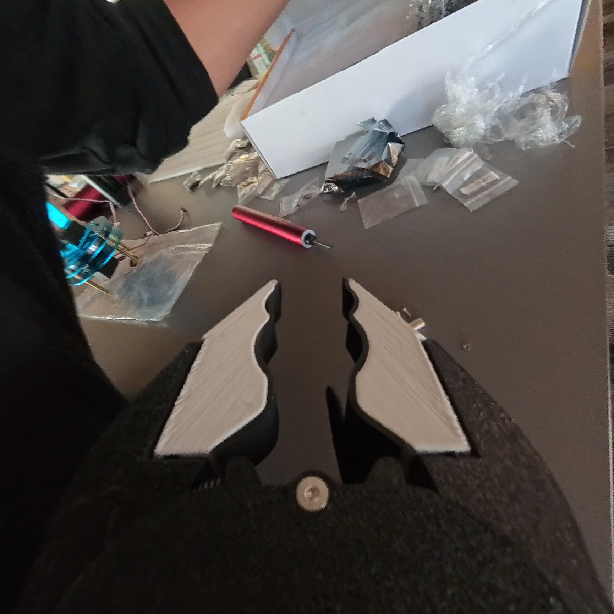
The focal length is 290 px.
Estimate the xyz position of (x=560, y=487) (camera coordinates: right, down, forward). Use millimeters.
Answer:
(119, 84, 128)

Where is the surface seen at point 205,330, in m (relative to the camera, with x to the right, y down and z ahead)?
(-0.111, 0.026, 0.321)

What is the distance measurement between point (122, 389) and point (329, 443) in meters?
0.27

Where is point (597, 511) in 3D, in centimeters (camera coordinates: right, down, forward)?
(12.8, 9.0, 12.0)

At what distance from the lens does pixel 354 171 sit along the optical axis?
305mm

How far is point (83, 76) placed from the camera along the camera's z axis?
0.23 metres

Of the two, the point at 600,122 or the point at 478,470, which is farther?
the point at 600,122

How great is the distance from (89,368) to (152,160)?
0.707 ft

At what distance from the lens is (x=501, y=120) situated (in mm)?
254

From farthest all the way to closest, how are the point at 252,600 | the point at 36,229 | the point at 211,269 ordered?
the point at 211,269 > the point at 36,229 > the point at 252,600

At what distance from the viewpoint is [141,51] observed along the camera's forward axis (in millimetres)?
249

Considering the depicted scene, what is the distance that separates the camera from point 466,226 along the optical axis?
226mm

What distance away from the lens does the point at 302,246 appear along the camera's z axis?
31.2 centimetres

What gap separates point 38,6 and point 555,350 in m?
0.40

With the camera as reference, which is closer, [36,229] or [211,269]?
[36,229]

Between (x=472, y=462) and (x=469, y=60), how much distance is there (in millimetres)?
337

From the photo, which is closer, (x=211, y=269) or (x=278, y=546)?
(x=278, y=546)

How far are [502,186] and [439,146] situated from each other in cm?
9.4

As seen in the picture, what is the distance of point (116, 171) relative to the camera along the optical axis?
30.9cm

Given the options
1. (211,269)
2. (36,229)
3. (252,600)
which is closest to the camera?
(252,600)

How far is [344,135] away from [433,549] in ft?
1.22

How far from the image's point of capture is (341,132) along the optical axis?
33.0 centimetres

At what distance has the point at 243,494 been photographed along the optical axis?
5.1 cm
